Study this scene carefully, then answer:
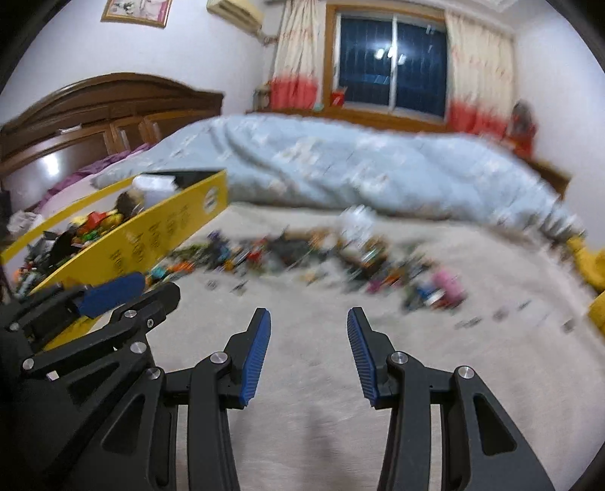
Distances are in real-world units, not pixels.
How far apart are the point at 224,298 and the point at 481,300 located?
339 millimetres

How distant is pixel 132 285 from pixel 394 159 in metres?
0.61

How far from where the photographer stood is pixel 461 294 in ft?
0.81

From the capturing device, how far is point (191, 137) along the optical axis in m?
0.78

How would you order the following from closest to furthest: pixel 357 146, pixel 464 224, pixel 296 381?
pixel 296 381 < pixel 464 224 < pixel 357 146

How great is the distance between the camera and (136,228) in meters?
0.25

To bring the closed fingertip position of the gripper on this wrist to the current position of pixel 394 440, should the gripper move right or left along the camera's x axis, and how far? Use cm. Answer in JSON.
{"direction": "right", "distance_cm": 2.2}

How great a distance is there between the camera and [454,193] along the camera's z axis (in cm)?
46.0

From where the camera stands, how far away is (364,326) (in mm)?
100

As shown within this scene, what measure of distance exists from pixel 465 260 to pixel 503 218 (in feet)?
0.82

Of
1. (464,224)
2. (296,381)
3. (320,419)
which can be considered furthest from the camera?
(464,224)

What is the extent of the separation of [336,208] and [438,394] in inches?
18.05

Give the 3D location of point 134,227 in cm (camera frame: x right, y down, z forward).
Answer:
(-22.9, -3.4, 24.1)

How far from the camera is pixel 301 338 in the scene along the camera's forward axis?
0.21 m

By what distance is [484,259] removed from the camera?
1.107ft

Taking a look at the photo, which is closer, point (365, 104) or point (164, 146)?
point (164, 146)

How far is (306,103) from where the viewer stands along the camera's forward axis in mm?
2052

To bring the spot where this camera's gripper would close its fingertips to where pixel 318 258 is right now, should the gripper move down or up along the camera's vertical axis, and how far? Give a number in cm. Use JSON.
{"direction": "up", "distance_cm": 2.9}

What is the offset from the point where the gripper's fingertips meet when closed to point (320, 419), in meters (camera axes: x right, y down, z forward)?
(0.008, 0.086, 0.010)

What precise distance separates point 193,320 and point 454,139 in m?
0.96

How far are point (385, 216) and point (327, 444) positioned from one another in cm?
45.3

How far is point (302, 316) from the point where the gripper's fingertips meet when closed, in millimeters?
109

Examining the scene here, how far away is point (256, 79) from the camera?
209.8 cm

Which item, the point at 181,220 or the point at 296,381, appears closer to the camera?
the point at 296,381

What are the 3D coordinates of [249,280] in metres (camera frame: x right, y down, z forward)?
(-0.073, 0.034, 0.284)

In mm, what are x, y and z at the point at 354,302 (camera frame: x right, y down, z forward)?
(53, 56, 255)

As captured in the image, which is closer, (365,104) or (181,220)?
(181,220)
